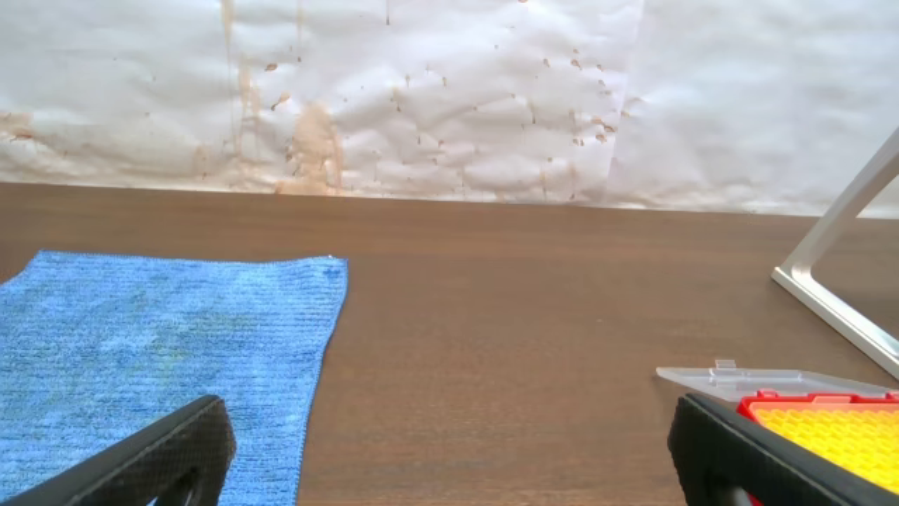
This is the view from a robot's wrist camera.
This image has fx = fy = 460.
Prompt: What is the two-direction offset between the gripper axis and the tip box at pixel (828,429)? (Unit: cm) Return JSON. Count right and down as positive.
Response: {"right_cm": 21.8, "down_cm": 13.4}

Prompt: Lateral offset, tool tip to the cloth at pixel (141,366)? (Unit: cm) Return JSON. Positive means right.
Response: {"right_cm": -22.6}

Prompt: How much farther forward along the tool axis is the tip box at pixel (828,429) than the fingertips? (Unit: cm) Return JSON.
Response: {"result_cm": 13.4}

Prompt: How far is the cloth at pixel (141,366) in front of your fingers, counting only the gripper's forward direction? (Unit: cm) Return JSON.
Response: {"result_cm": 16.9}

